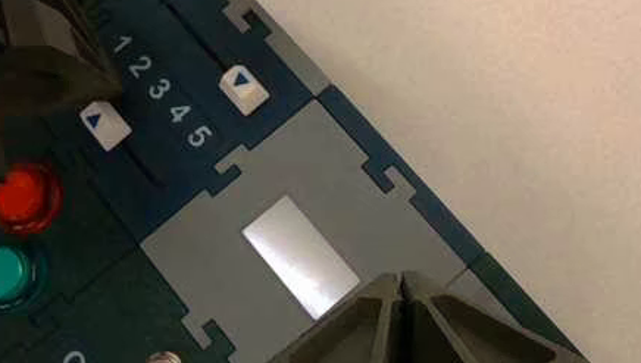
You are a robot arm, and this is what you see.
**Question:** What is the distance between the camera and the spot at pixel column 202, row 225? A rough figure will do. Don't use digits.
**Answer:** Twenty-seven centimetres.

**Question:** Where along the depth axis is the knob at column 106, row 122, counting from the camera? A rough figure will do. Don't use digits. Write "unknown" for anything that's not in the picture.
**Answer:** Twenty-eight centimetres.

